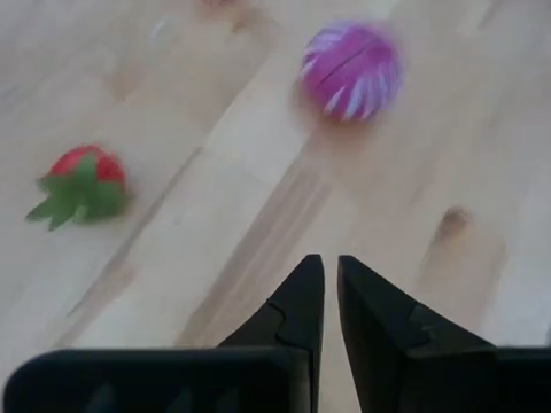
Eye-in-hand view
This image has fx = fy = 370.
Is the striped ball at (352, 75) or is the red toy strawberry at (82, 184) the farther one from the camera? the striped ball
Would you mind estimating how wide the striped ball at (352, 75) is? roughly 48 millimeters
